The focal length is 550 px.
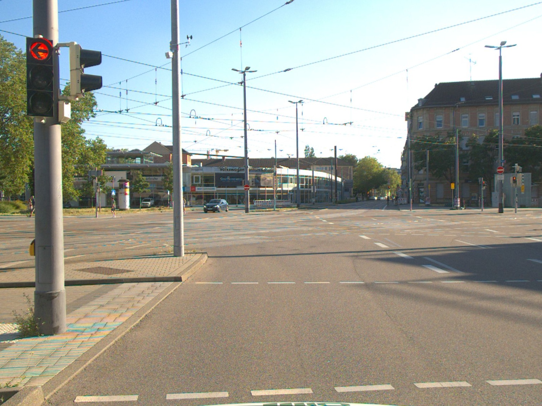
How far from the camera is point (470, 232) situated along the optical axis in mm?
24434

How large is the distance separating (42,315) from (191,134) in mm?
28306

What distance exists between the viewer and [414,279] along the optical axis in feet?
36.3

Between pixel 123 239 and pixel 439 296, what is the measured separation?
1497 cm

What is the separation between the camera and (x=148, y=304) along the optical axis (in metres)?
8.03

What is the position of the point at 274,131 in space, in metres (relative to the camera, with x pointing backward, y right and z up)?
(-32.52, 0.18, 4.08)

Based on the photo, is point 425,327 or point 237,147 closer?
point 425,327

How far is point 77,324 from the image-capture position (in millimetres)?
6700

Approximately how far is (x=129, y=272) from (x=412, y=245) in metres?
10.8

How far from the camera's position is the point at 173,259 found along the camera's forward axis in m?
12.9

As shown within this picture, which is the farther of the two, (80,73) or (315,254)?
(315,254)

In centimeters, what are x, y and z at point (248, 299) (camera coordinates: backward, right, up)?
(-854, -36, -144)

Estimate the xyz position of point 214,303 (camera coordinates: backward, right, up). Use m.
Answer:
(-8.16, -0.84, -1.44)

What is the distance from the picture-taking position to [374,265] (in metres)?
13.4

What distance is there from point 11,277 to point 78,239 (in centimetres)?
1149

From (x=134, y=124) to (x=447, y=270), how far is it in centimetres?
2069

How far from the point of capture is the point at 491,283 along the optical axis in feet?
34.6

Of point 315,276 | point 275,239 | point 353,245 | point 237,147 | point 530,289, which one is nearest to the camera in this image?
point 530,289

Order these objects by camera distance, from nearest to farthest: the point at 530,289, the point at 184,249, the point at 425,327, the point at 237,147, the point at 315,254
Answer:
the point at 425,327
the point at 530,289
the point at 315,254
the point at 184,249
the point at 237,147

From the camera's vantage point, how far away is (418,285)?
33.6 ft

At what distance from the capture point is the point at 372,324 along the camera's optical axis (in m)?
6.85

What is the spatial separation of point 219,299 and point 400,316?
280 centimetres

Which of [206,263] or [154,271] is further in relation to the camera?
[206,263]
